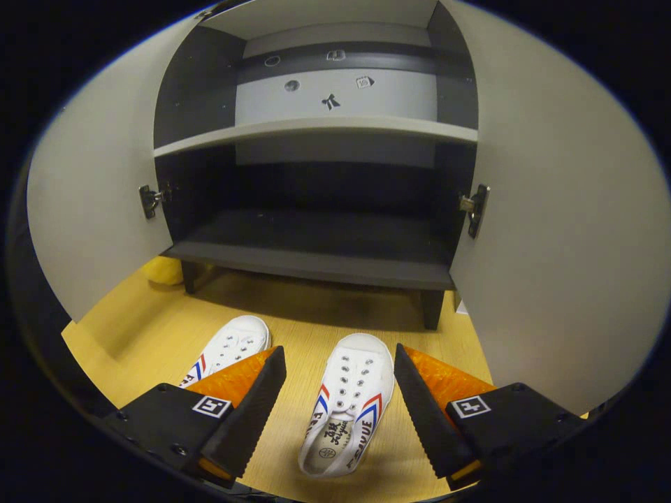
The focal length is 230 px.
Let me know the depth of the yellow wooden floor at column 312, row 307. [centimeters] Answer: 34.7cm
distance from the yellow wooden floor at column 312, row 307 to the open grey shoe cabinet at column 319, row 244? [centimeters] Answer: 11.9cm
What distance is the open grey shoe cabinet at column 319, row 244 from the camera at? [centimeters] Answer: 31.2cm
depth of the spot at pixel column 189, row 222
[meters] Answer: 0.341m
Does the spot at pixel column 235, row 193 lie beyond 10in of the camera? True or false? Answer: true
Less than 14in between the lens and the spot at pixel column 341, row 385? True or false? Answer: true
